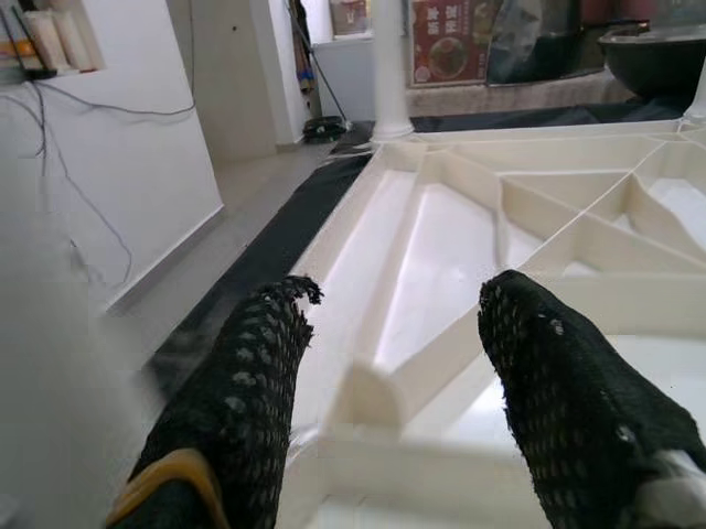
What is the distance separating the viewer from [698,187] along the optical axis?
0.356 metres

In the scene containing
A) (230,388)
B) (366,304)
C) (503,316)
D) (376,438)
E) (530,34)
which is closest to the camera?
(230,388)

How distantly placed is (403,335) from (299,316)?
15.2 cm

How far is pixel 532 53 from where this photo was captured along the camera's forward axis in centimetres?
100.2

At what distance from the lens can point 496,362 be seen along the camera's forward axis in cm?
9.0

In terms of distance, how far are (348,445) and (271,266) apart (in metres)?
0.223

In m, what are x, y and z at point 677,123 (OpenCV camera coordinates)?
(0.330, -0.135, 0.447)

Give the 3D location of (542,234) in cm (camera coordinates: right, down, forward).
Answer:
(13.6, -1.7, 31.5)

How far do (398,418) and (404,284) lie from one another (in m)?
0.126

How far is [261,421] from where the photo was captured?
0.065 metres

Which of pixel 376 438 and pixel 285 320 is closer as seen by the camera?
pixel 285 320

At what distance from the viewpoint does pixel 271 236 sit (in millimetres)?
404

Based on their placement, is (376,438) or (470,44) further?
(470,44)

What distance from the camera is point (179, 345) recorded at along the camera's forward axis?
0.274m

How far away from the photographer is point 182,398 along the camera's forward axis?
63 mm

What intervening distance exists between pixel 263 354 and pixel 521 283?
0.051 metres

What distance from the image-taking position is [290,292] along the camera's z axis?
9.2 centimetres

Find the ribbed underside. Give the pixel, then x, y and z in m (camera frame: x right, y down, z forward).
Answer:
[441,237], at (0.070, -0.016, 0.342)
